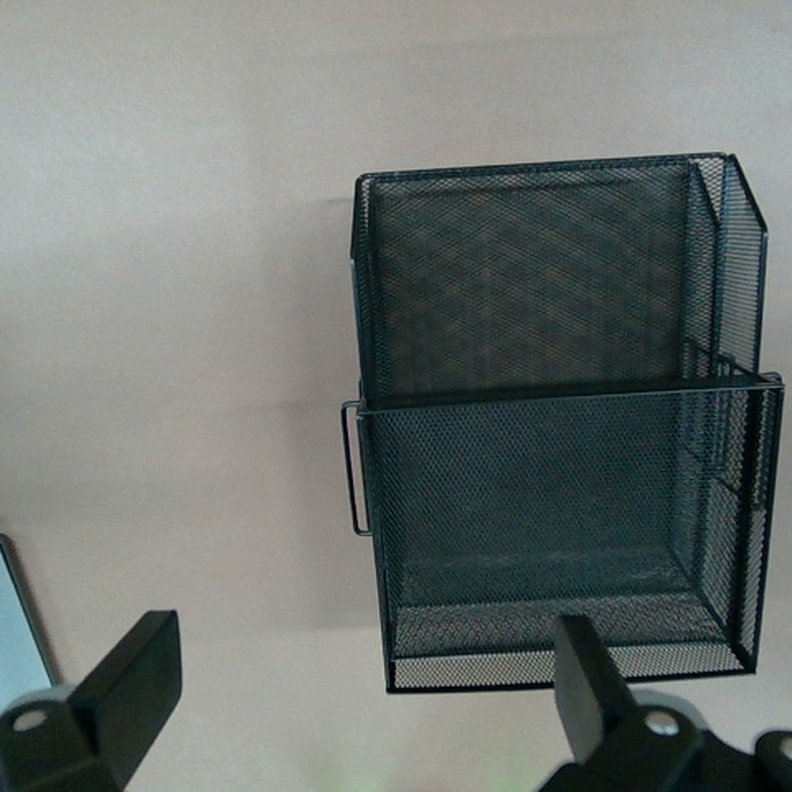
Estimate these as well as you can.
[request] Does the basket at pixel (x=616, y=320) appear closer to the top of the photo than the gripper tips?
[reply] Yes.
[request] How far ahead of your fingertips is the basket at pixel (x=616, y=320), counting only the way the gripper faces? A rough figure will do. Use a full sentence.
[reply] Looking down the gripper's axis, the fingertips are behind the basket by 14 in.
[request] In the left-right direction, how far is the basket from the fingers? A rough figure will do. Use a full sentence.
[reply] The side offset from the fingertips to the basket works out to 7 in right.
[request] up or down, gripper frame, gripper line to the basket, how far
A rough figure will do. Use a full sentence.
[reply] Seen from the wrist camera, the basket sits off the gripper axis vertically, at 3 in up.
